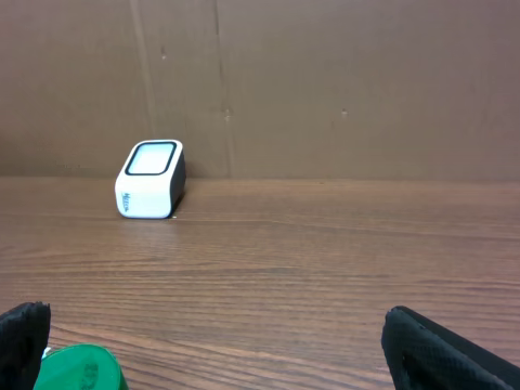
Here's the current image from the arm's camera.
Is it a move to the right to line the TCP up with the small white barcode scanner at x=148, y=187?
No.
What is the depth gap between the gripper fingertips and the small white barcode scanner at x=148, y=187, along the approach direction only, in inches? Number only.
15.7
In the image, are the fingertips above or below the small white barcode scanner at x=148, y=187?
Below.
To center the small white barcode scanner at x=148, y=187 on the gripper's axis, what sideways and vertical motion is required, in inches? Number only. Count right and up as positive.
[-4.0, -5.3]
